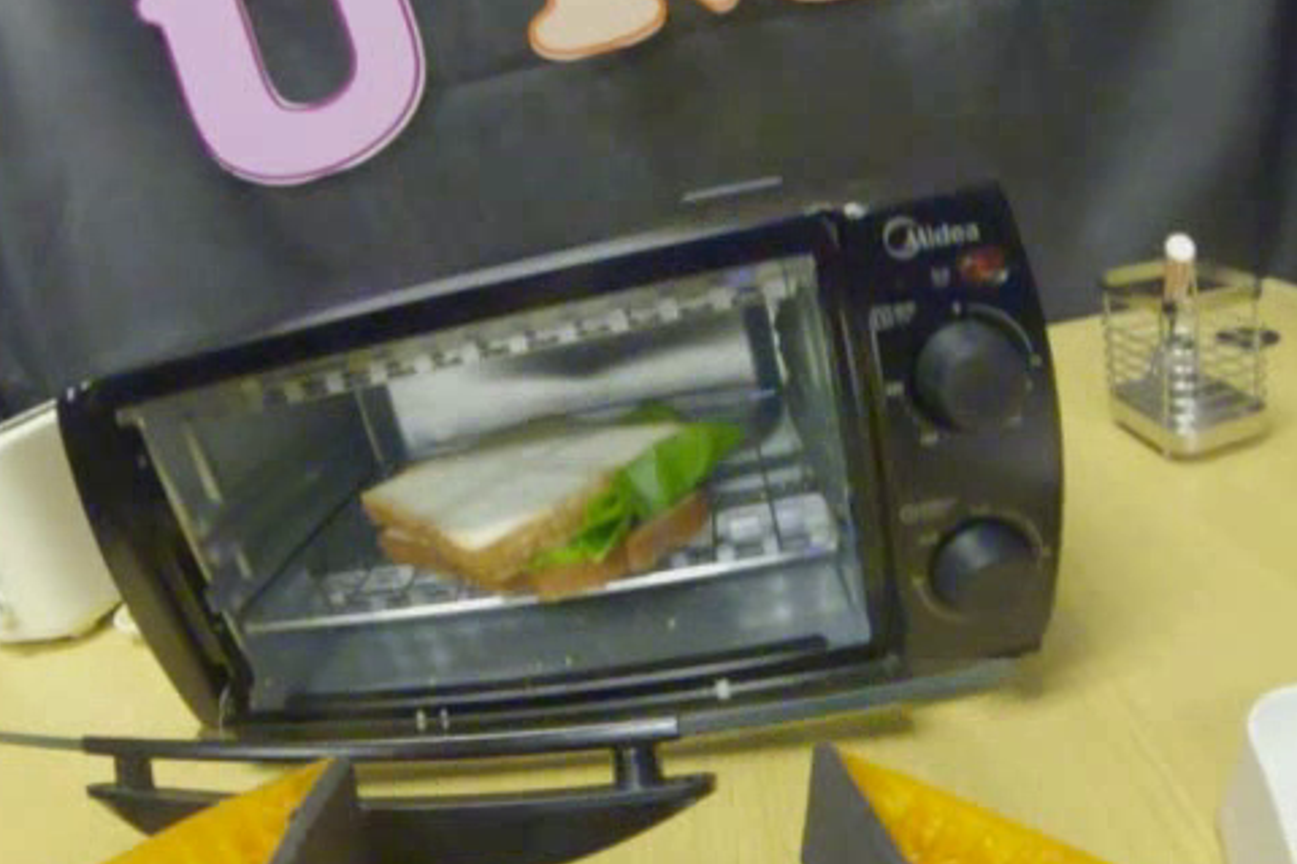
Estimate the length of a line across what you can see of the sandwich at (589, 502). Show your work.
Real span ≈ 13.6 cm
Edges: (380, 544), (707, 479)
Apparent span = √((707 − 380)² + (544 − 479)²) = 333 px
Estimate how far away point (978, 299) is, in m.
0.244
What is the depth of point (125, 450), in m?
0.296
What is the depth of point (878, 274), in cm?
24.5
